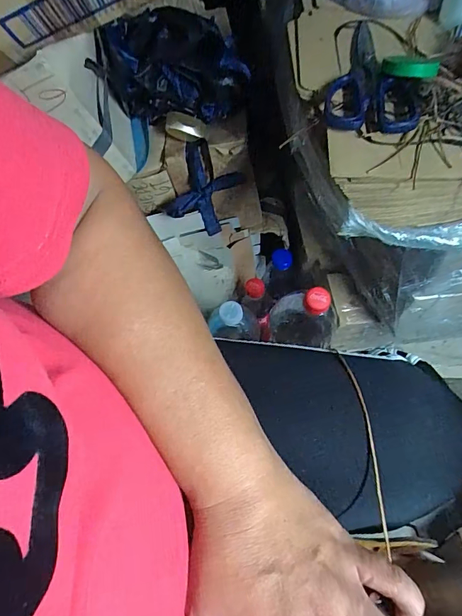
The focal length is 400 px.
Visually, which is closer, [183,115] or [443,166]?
[443,166]

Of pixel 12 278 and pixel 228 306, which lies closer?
pixel 12 278

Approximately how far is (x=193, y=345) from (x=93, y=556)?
0.376 ft

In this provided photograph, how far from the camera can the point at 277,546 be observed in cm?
21.3

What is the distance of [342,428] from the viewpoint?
0.275m

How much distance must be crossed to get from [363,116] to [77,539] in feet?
1.252

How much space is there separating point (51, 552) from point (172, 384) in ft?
0.337

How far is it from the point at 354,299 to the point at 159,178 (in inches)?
12.34

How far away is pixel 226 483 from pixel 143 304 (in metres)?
0.109

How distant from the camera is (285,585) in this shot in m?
0.203

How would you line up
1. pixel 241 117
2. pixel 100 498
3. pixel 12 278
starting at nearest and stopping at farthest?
pixel 100 498 < pixel 12 278 < pixel 241 117

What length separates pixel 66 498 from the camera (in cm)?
14.9

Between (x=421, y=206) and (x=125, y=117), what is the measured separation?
39.0 centimetres

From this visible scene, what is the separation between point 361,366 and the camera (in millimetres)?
315

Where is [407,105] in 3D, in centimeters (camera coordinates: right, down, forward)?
(16.5, -18.9, 37.5)

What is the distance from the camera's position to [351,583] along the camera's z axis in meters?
0.209

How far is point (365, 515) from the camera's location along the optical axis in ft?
0.897

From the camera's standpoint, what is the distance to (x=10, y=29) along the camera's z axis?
371 mm

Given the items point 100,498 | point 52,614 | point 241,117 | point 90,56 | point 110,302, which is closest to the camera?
point 52,614

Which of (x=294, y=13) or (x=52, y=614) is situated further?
(x=294, y=13)

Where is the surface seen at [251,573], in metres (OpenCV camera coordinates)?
(0.010, 0.136, 0.206)

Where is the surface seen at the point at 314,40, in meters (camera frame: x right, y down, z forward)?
(0.089, -0.283, 0.425)

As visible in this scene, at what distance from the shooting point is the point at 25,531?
0.409 ft
